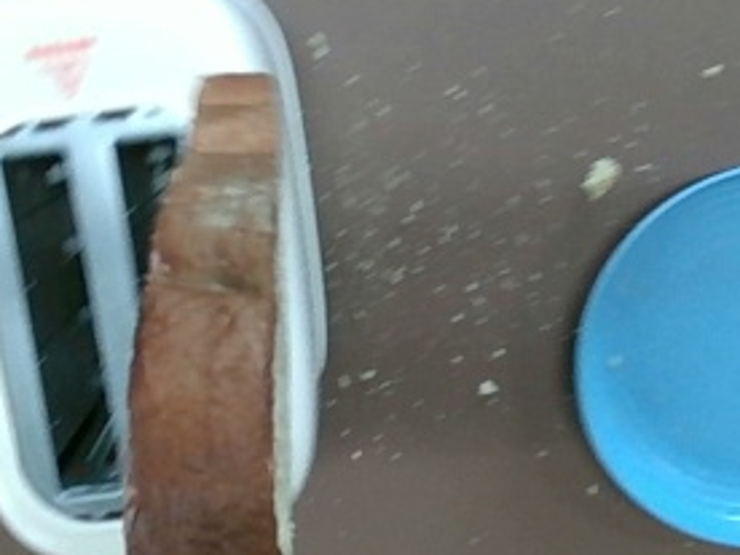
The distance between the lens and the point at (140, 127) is 14.0in.
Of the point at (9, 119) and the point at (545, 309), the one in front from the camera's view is the point at (9, 119).
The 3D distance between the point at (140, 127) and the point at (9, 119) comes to 1.8in.
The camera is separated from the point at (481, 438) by 21.9in.
